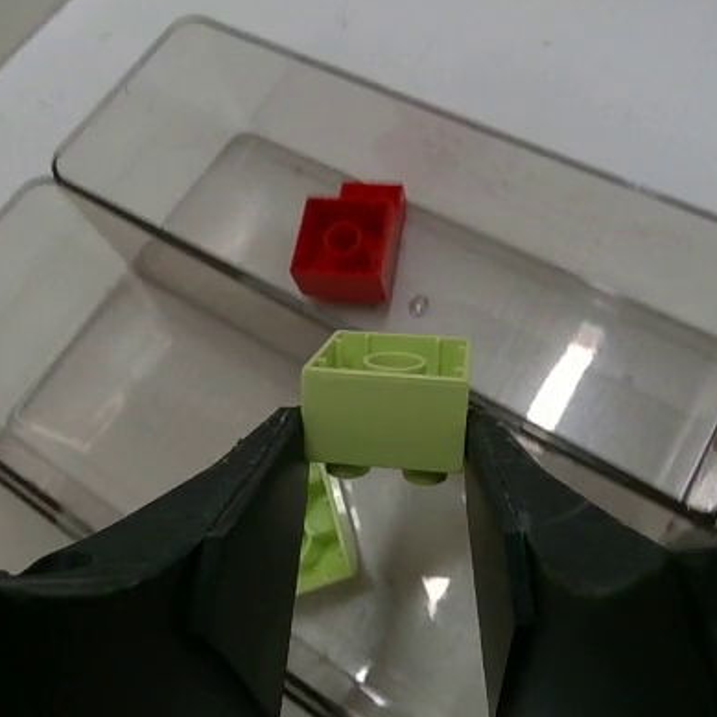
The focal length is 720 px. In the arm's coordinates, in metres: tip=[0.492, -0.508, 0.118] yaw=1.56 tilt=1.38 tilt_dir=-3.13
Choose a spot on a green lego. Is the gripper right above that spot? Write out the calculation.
Green lego: at (384, 397)
Where the gripper would land: (384, 422)
Offset right in the image ≈ 0.003 m
Offset up in the image ≈ -0.002 m
Image right, in the arm's axes = (cos(yaw), sin(yaw)) = (cos(1.56), sin(1.56)) = (0.011, 1.000)
Image up, in the arm's axes = (-sin(yaw), cos(yaw)) = (-1.000, 0.011)
Move = offset right × image right + offset up × image up = 0.003 × (0.011, 1.000) + (-0.002) × (-1.000, 0.011) = (0.002, 0.003) m
Target = tip + move = (0.492, -0.508) + (0.002, 0.003) = (0.494, -0.505) m
Distance to move = √(0.002² + 0.003²) = 0.004 m
Lined up (within 0.02 m)? 0.004 < 0.02, so yes
